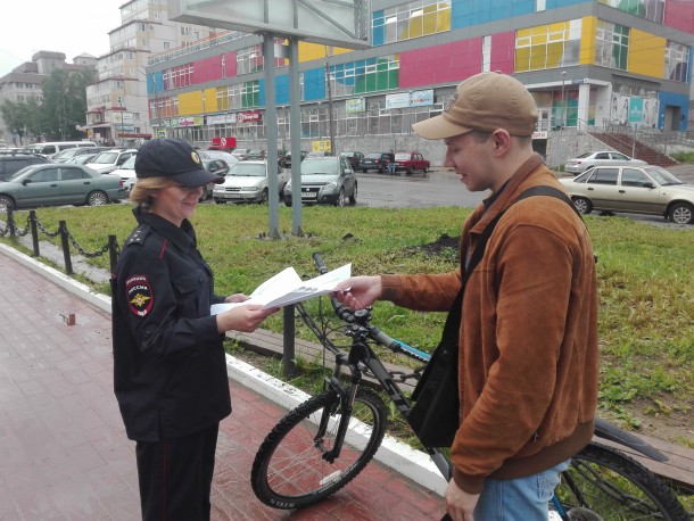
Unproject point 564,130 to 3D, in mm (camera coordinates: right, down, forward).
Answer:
(15064, -9007, 38031)

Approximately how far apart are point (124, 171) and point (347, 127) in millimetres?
33006

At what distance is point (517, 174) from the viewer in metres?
1.65

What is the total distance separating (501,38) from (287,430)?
42.7m

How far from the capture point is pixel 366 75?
49.8m

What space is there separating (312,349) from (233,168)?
1604 cm

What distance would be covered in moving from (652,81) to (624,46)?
5201mm

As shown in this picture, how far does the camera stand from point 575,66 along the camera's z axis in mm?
36875

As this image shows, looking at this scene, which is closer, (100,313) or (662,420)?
(662,420)

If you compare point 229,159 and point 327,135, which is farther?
point 327,135

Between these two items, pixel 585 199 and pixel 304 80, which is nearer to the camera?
pixel 585 199

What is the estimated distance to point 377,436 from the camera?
3188mm

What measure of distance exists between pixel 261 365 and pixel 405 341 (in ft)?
4.36

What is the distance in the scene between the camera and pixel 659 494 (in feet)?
7.47

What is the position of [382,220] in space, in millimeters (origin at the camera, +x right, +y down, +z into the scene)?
(824, -929, 12648)

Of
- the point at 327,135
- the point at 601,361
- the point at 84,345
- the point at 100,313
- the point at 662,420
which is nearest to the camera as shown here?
the point at 662,420

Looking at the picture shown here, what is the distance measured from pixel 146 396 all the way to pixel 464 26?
45361 millimetres

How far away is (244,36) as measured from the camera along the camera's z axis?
59.0m

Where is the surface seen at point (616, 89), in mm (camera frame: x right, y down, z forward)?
(19062, -12131, 38969)

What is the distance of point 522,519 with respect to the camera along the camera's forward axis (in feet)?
5.55

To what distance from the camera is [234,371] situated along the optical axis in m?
4.73

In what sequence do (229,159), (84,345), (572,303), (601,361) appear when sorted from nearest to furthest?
(572,303)
(601,361)
(84,345)
(229,159)

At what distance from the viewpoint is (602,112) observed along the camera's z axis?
3825 cm
